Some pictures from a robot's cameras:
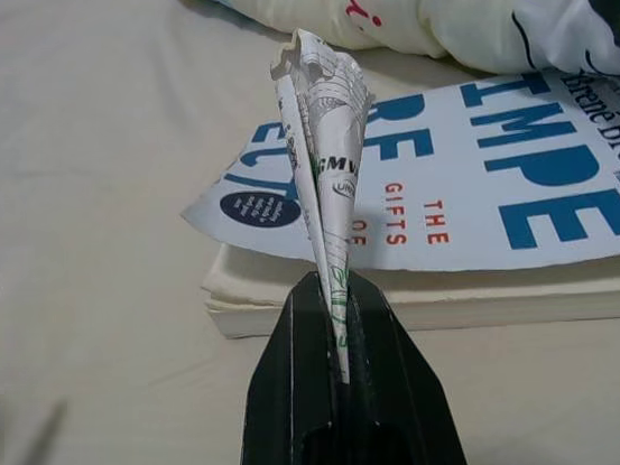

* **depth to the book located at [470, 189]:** 19.3 cm.
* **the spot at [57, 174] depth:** 35.9 cm.
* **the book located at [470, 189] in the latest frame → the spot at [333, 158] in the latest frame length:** 10.5 cm.
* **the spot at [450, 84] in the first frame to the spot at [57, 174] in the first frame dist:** 30.3 cm.
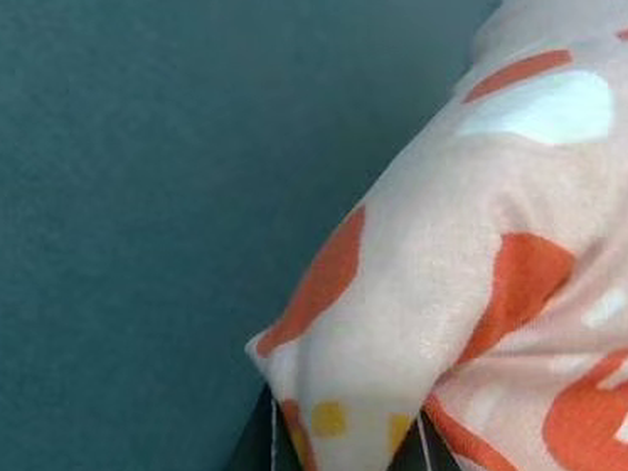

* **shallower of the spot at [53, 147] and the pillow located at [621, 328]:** The pillow located at [621, 328].
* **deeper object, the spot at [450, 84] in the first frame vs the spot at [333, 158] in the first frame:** The spot at [450, 84] in the first frame.
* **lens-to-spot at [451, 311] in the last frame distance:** 8.3 cm.
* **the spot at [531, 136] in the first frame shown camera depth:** 20.7 cm.
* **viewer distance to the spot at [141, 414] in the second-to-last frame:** 19.8 cm.
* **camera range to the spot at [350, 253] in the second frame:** 8.9 cm.
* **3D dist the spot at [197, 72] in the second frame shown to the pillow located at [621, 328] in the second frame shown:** 15.7 cm.
